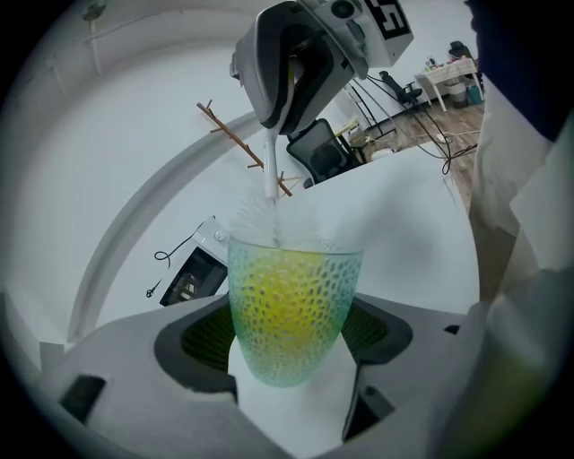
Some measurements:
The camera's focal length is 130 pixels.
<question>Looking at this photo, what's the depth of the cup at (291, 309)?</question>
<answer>The estimated depth of the cup at (291, 309) from the camera is 5.3 cm.</answer>
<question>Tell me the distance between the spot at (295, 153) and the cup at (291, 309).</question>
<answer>Measured point to point, the spot at (295, 153) and the cup at (291, 309) are 148.8 cm apart.</answer>
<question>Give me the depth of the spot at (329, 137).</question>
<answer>Looking through the camera, the spot at (329, 137) is about 116.6 cm away.</answer>
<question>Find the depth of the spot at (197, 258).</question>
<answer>The range from the camera to the spot at (197, 258) is 43.5 cm.</answer>
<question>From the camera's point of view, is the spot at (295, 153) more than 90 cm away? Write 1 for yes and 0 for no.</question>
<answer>1</answer>
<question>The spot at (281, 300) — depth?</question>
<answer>The image puts the spot at (281, 300) at a depth of 5.2 cm.</answer>
